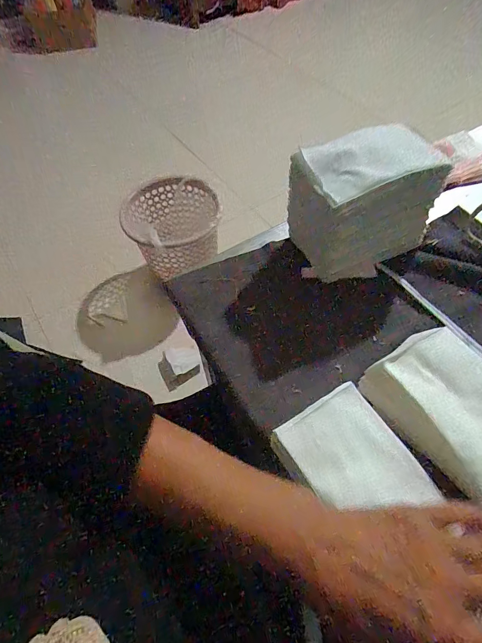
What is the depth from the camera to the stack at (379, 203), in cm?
40.1
